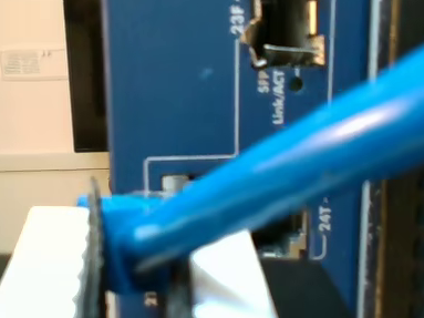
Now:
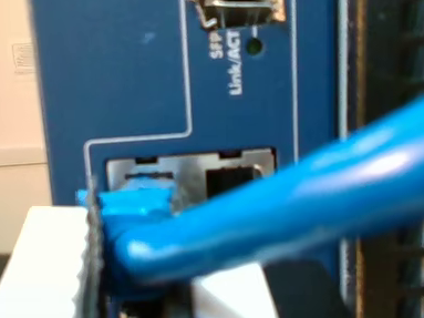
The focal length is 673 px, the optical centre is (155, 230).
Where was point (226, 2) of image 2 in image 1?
[275, 46]
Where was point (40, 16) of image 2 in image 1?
[115, 50]
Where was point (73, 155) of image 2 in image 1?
[134, 170]
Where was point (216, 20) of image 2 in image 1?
[265, 61]
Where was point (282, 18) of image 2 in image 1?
[322, 62]
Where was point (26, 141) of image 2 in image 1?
[9, 147]
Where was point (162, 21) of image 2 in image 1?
[219, 59]
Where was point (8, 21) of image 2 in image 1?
out of view
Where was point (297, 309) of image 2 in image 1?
on the gripper
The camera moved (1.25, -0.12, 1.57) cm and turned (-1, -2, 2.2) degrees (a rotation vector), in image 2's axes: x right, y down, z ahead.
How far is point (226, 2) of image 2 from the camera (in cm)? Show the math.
In image 1: (275, 46)
Lens distortion: small
Without the rotation = (275, 46) rotated by (1, 2, -2.2) degrees = (293, 27)
Disparity in x = 293 − 226 = 67 px
Pixels from centre = 293 − 155 = 138 px
Depth = (focal length × move right − pixels from centre × move ahead) ÷ disparity = (673 × 1.25 − 138 × 1.57) ÷ 67 = (841.25 − 216.66) ÷ 67 = 624.59 ÷ 67 = 9.3 cm
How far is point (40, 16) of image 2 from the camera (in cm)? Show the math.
In image 1: (115, 50)
Lens distortion: small
Without the rotation = (115, 50) rotated by (1, 2, -2.2) degrees = (131, 39)
Disparity in x = 131 − 40 = 91 px
Pixels from centre = 131 − 155 = -24 px
Depth = (focal length × move right − pixels from centre × move ahead) ÷ disparity = (673 × 1.25 − (-24) × 1.57) ÷ 91 = (841.25 − (-37.68)) ÷ 91 = 878.93 ÷ 91 = 9.7 cm
